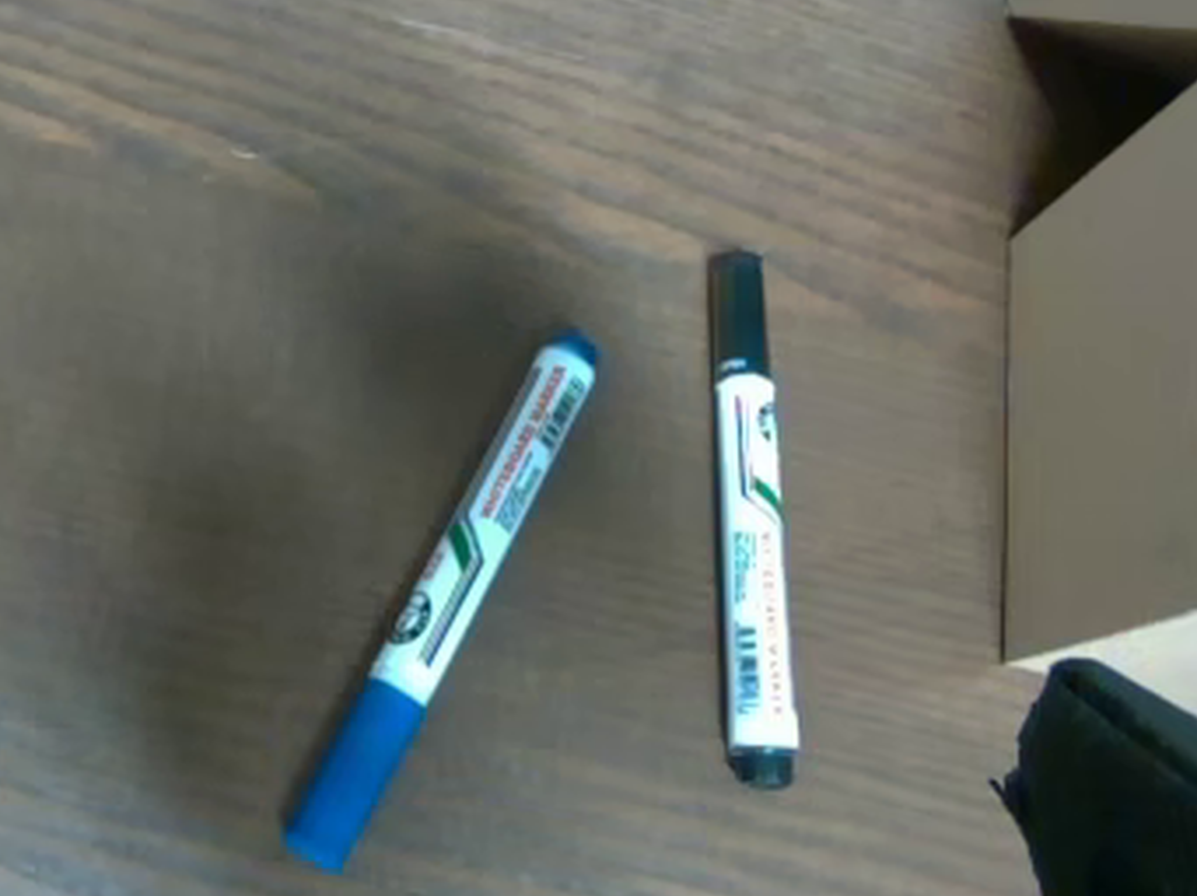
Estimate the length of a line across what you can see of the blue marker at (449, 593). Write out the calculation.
Actual size ≈ 13.7 cm
Opposite edges: (309, 860), (584, 340)
Size in pixels = √((584 − 309)² + (860 − 340)²) = 588 px
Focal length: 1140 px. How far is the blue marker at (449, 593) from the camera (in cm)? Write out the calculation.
Distance from the camera = focal length × actual size ÷ size in pixels = 1140 × 13.7 ÷ 588 = 26.6 cm
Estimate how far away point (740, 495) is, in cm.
28.6
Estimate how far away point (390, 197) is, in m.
0.322
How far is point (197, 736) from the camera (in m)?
0.253
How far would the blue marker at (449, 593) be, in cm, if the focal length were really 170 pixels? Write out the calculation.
Distance from the camera = focal length × actual size ÷ size in pixels = 170 × 13.7 ÷ 588 = 4.0 cm
